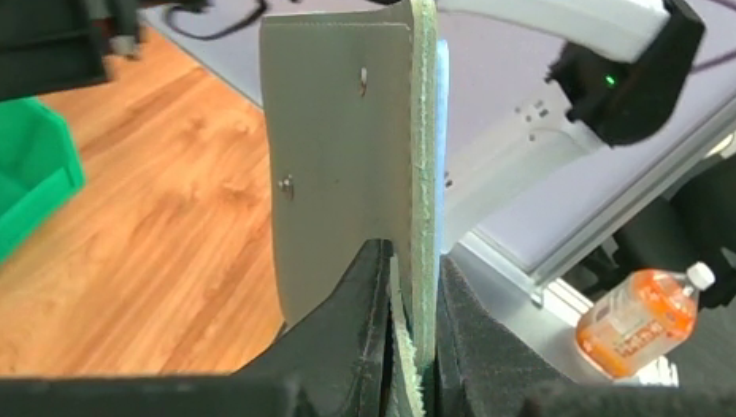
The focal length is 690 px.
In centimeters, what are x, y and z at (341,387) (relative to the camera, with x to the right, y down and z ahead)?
(-0.3, 1.9, 7.5)

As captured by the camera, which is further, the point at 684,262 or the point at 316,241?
the point at 684,262

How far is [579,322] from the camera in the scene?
3.180 feet

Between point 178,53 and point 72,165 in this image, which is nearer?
point 72,165

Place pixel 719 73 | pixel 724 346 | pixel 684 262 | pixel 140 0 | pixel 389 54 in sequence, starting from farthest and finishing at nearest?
1. pixel 724 346
2. pixel 684 262
3. pixel 719 73
4. pixel 140 0
5. pixel 389 54

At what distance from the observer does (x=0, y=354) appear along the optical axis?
522 mm

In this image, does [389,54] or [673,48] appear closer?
[389,54]

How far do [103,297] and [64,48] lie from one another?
0.326 meters

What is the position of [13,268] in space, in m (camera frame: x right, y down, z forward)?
(-0.282, 0.047, 0.569)

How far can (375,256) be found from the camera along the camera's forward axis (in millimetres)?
130

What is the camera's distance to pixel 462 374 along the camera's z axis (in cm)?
7.9

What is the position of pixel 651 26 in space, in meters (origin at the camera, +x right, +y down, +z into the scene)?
(0.200, -0.129, 0.464)

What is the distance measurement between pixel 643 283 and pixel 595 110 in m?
0.449

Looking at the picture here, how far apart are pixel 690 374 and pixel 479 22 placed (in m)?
2.605

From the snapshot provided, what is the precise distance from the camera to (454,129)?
92.5cm

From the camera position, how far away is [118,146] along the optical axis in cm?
71.5

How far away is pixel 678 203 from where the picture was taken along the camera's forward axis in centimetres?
277.3

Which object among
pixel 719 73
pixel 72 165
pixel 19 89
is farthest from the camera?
pixel 719 73

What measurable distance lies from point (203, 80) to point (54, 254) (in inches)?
13.37

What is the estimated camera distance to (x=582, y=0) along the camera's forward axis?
44.0cm

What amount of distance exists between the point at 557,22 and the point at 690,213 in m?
2.528

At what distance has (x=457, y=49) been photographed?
0.865m

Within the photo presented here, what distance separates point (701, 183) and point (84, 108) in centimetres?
263.0
